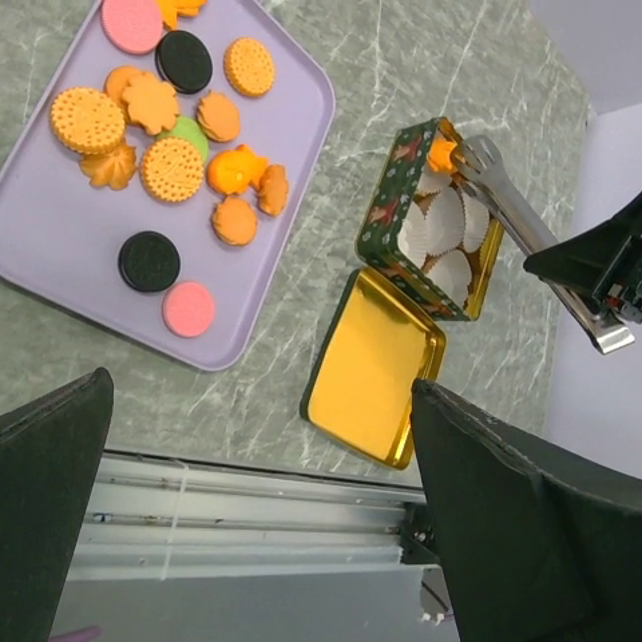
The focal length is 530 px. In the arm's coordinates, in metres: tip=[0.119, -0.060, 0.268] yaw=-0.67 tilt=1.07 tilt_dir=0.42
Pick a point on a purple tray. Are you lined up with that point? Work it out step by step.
Purple tray: at (51, 233)
Spot straight below the gripper: (22, 349)
Error right in the picture ≈ 0.016 m
Error up in the picture ≈ 0.080 m
Picture right, in the arm's axes = (cos(yaw), sin(yaw)) = (cos(-0.67), sin(-0.67)) = (0.784, -0.621)
Picture up, in the arm's axes = (-sin(yaw), cos(yaw)) = (0.621, 0.784)
Move = error right × picture right + error up × picture up = 0.016 × (0.784, -0.621) + 0.080 × (0.621, 0.784) = (0.062, 0.053) m
Goal = tip + move = (0.119, -0.060) + (0.062, 0.053) = (0.181, -0.007) m
Length of the move = √(0.062² + 0.053²) = 0.082 m
Lined up (within 0.02 m)? 0.082 ≥ 0.02, so no
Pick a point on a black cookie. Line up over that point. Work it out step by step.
Black cookie: at (182, 59)
Spot straight below the gripper: (22, 349)
Error right in the picture ≈ 0.105 m
Error up in the picture ≈ 0.223 m
Picture right, in the arm's axes = (cos(yaw), sin(yaw)) = (cos(-0.67), sin(-0.67)) = (0.784, -0.621)
Picture up, in the arm's axes = (-sin(yaw), cos(yaw)) = (0.621, 0.784)
Move = error right × picture right + error up × picture up = 0.105 × (0.784, -0.621) + 0.223 × (0.621, 0.784) = (0.221, 0.110) m
Goal = tip + move = (0.119, -0.060) + (0.221, 0.110) = (0.340, 0.050) m
Length of the move = √(0.221² + 0.110²) = 0.247 m
Lined up already (within 0.02 m)? 0.247 ≥ 0.02, so no
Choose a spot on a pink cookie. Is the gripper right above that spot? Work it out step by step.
Pink cookie: at (131, 23)
Spot straight below the gripper: (22, 349)
Error right in the picture ≈ 0.065 m
Error up in the picture ≈ 0.239 m
Picture right, in the arm's axes = (cos(yaw), sin(yaw)) = (cos(-0.67), sin(-0.67)) = (0.784, -0.621)
Picture up, in the arm's axes = (-sin(yaw), cos(yaw)) = (0.621, 0.784)
Move = error right × picture right + error up × picture up = 0.065 × (0.784, -0.621) + 0.239 × (0.621, 0.784) = (0.199, 0.147) m
Goal = tip + move = (0.119, -0.060) + (0.199, 0.147) = (0.318, 0.087) m
Length of the move = √(0.199² + 0.147²) = 0.247 m
Lined up (within 0.02 m)? 0.247 ≥ 0.02, so no
